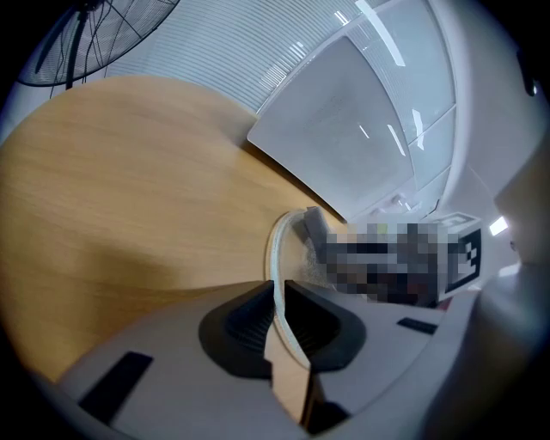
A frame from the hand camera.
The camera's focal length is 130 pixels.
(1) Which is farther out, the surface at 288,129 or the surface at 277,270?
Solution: the surface at 288,129
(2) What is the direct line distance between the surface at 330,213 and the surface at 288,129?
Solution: approximately 247 millimetres
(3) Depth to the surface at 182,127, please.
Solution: approximately 146 millimetres
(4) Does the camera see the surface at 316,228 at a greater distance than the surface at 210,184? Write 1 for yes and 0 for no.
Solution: 1
